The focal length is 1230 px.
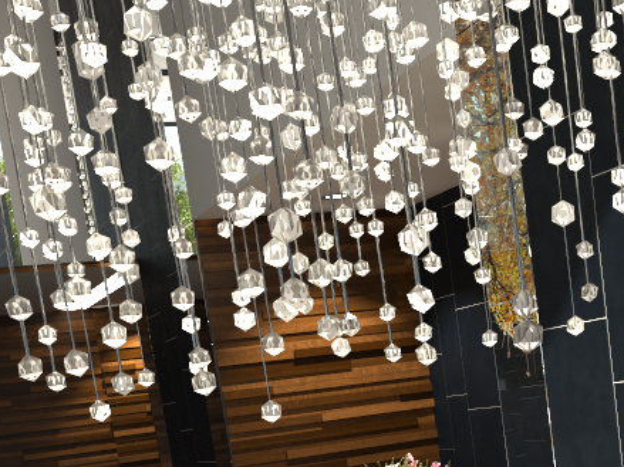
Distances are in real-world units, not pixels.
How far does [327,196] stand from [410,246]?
192 inches

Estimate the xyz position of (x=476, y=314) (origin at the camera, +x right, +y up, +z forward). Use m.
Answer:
(0.89, -0.42, 6.83)

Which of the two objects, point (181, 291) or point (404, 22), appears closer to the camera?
point (181, 291)

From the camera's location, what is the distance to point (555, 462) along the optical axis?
3704 mm

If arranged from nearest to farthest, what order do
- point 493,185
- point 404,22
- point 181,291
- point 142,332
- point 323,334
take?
point 181,291
point 323,334
point 493,185
point 404,22
point 142,332

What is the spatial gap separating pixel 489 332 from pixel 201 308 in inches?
176

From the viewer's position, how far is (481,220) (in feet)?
13.3

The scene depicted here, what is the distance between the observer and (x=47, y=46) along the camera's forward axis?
8427 millimetres

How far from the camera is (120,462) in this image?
36.0 ft

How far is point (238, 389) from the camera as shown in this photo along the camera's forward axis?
23.0ft

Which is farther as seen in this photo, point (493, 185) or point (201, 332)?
point (201, 332)

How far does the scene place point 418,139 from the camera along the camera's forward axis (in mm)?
2777

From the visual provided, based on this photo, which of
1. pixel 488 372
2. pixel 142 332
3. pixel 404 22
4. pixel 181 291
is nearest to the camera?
pixel 181 291

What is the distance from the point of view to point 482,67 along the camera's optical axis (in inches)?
158

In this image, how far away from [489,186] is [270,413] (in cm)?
194

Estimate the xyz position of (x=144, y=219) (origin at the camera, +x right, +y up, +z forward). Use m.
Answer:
(-1.02, 0.06, 8.08)

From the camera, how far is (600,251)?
343cm

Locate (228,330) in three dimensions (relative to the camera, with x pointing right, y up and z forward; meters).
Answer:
(-0.47, -0.53, 7.07)

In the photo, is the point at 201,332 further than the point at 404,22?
Yes

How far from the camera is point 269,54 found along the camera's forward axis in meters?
2.62

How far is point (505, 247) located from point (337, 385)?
11.2 feet

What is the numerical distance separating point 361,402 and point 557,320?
370 centimetres

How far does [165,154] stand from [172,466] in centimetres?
642
